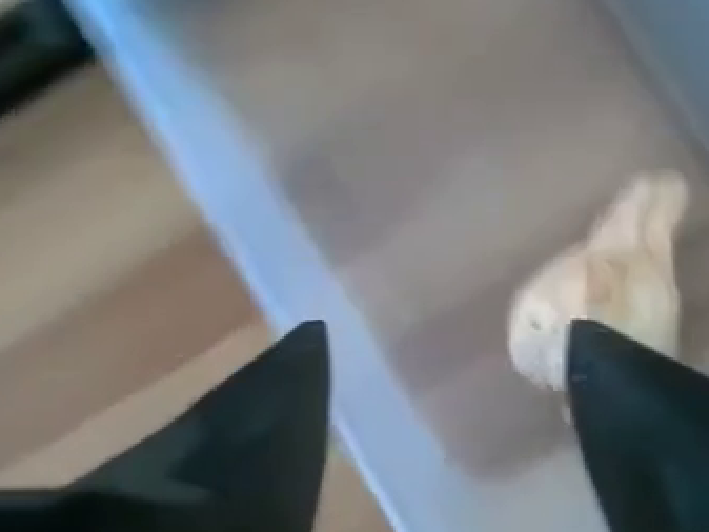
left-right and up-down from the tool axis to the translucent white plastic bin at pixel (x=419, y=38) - 0.4 cm left, 3.8 cm up
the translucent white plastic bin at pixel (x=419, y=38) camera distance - 20.9 cm
